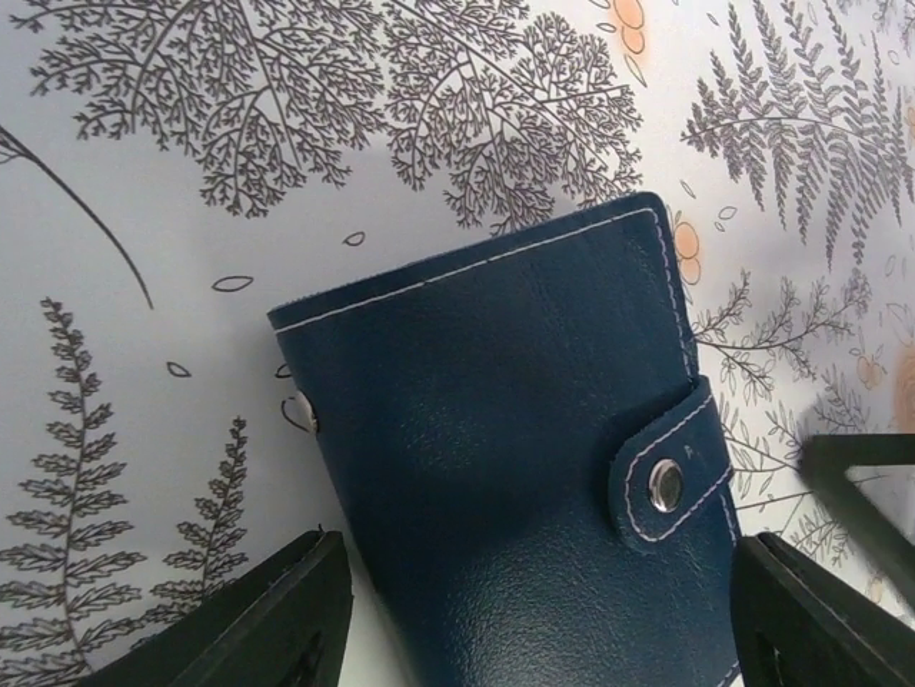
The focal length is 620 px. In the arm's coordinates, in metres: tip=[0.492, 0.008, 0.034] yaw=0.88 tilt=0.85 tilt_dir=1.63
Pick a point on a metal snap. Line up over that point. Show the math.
Metal snap: at (664, 475)
Going straight down, the gripper lands at: (523, 560)
Gap right in the picture ≈ 0.029 m
Gap up in the picture ≈ 0.012 m
Picture right, in the arm's axes = (cos(yaw), sin(yaw)) = (cos(0.88), sin(0.88)) = (0.637, 0.771)
Picture up, in the arm's axes = (-sin(yaw), cos(yaw)) = (-0.771, 0.637)
Move = gap right × picture right + gap up × picture up = 0.029 × (0.637, 0.771) + 0.012 × (-0.771, 0.637) = (0.009, 0.030) m
Goal = tip + move = (0.492, 0.008) + (0.009, 0.030) = (0.501, 0.038) m
Length of the move = √(0.009² + 0.030²) = 0.031 m
Lined up before the move (within 0.02 m)? 0.031 ≥ 0.02, so no
